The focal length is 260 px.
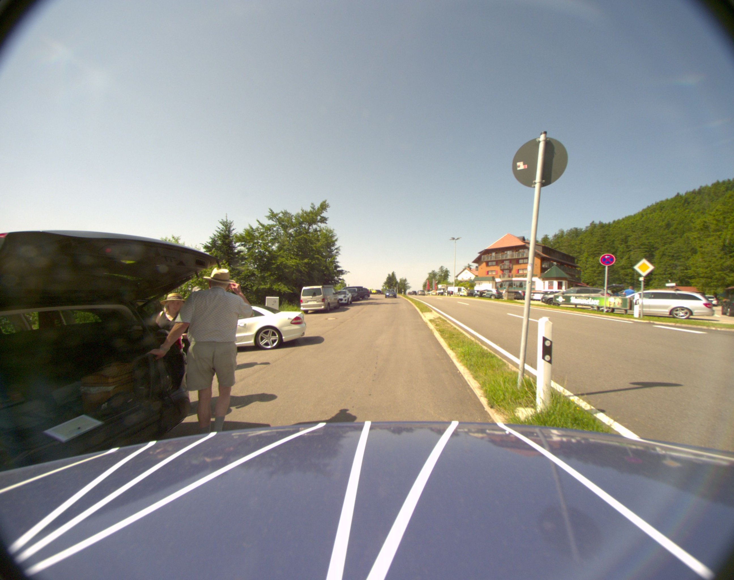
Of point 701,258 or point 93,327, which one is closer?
point 93,327

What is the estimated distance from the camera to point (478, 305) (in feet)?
74.0

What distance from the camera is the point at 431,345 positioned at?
25.1 feet

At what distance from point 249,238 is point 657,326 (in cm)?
2401

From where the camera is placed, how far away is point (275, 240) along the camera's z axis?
2250cm

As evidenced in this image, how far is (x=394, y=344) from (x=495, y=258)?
3243 inches

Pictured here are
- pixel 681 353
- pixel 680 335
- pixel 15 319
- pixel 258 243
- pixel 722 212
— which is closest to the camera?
pixel 15 319

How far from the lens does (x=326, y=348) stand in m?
7.76

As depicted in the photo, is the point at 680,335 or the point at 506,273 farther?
the point at 506,273

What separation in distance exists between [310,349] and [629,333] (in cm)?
1063

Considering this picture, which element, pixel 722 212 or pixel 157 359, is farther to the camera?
pixel 722 212

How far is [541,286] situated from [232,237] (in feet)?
254

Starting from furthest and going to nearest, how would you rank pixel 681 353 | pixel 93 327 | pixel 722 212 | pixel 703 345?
pixel 722 212 > pixel 703 345 > pixel 681 353 > pixel 93 327

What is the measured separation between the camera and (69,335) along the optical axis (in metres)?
2.35

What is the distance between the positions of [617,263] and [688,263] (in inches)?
2576

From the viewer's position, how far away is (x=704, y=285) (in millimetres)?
44343

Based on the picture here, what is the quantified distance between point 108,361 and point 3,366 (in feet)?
2.74

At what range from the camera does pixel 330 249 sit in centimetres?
3220

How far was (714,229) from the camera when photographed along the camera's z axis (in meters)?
46.1

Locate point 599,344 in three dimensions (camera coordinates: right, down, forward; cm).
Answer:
(649, 145, 723)

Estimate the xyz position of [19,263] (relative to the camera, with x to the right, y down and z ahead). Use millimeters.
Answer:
(-1807, -150, 1337)

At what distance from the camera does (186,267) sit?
16451 mm

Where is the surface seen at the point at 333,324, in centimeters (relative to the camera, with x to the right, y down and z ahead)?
(-176, 160, 1283)
